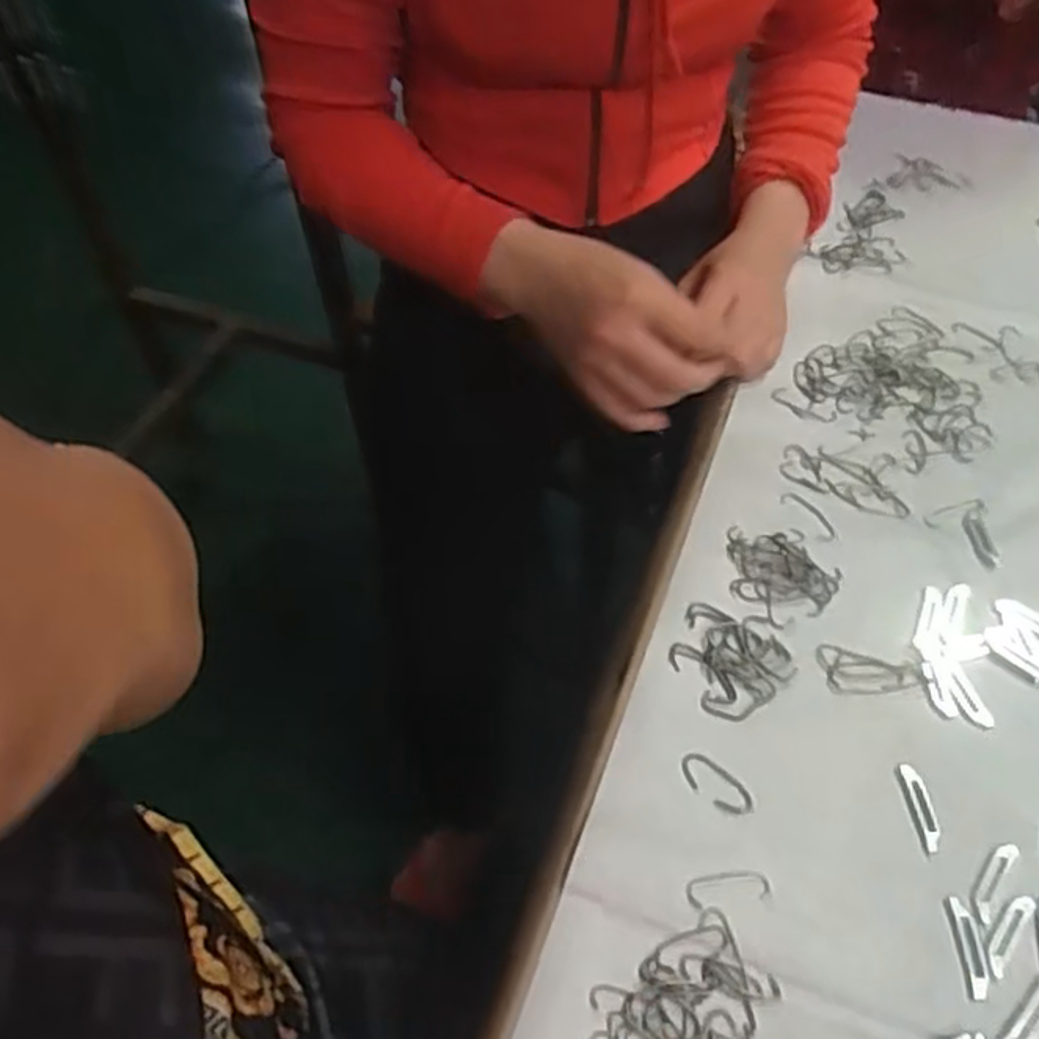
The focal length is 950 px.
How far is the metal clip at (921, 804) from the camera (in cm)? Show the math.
Opposite edges: (905, 763), (936, 852)
Physical size ≈ 4.6 cm
Size in the image = √((936 − 905)² + (852 − 763)²) = 94 px
Distance = focal length × physical size ÷ size in the image = 950 × 4.6 ÷ 94 = 46.5 cm
